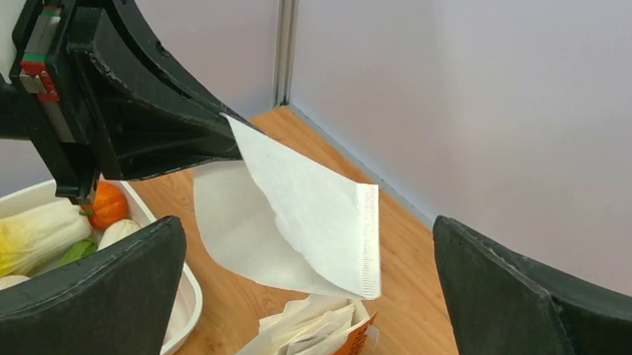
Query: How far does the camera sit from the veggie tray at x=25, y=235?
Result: 60.7 cm
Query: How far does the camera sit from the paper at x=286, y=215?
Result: 20.0 cm
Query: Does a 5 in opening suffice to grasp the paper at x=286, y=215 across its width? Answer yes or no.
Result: yes
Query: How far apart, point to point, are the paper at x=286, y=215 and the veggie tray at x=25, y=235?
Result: 57.2 cm
